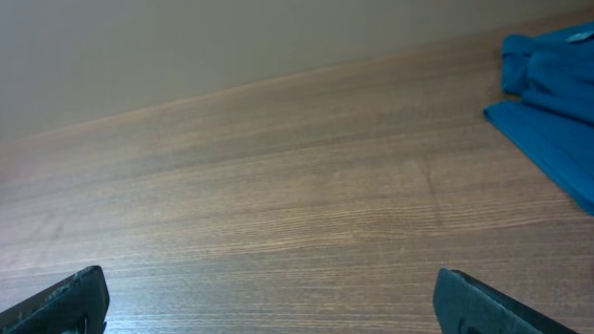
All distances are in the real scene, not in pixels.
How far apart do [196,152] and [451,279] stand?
429mm

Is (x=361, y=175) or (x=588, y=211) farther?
(x=361, y=175)

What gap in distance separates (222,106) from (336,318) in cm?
41.4

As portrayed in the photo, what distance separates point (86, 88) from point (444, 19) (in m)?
0.647

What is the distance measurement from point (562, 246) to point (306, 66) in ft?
1.457

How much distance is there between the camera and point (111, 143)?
1.865 feet

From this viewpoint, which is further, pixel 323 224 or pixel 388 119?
pixel 388 119

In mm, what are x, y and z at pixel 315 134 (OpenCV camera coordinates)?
(24, -41, 441)

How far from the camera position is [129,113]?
0.649m

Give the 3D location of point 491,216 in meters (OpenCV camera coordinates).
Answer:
(0.160, 0.041, 0.289)

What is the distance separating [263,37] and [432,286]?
0.457 metres

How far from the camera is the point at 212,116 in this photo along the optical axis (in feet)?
1.809

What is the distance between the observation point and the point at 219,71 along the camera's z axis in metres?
0.602

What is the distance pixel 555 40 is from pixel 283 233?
430mm

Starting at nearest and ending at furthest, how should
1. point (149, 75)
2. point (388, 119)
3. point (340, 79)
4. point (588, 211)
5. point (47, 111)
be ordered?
point (588, 211) → point (388, 119) → point (340, 79) → point (149, 75) → point (47, 111)

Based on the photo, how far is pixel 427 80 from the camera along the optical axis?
0.479m

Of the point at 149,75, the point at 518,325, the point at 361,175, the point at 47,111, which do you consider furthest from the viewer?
the point at 47,111

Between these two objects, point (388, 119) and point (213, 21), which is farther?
point (213, 21)

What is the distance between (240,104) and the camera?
562 millimetres

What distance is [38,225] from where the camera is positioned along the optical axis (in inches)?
16.99

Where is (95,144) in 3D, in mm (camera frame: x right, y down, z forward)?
(-358, -40, 582)

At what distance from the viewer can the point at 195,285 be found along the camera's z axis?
30.2 centimetres

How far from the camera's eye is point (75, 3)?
52.8cm
